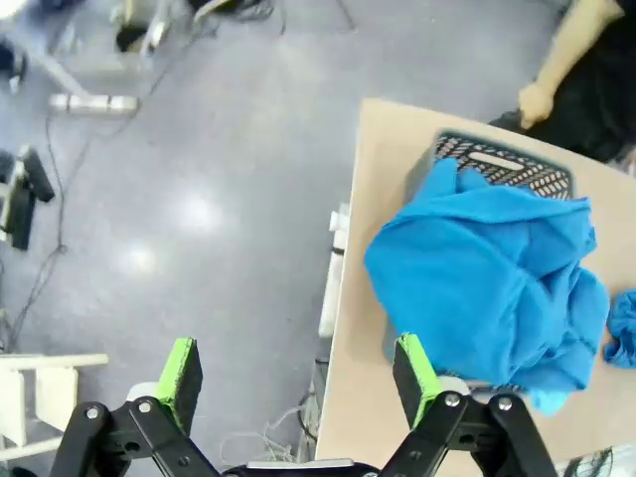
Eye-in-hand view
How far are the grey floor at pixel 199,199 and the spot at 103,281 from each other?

0.52 m or so.

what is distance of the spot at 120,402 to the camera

Maybe 1.23 m.

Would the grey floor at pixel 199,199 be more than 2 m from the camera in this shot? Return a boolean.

False

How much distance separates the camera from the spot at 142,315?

1.27 m.

